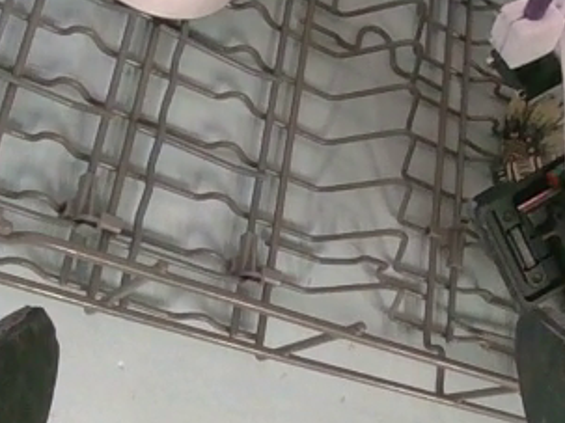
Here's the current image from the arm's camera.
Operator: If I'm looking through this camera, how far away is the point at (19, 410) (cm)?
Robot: Close to 12.9cm.
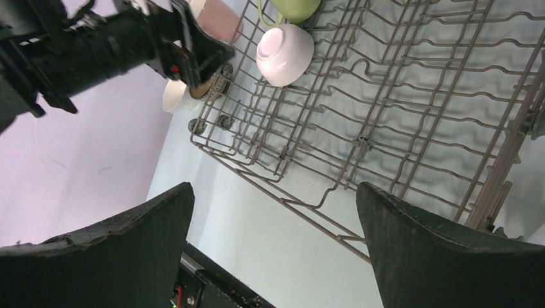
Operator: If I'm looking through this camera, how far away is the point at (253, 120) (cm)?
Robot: Close to 54.4cm.
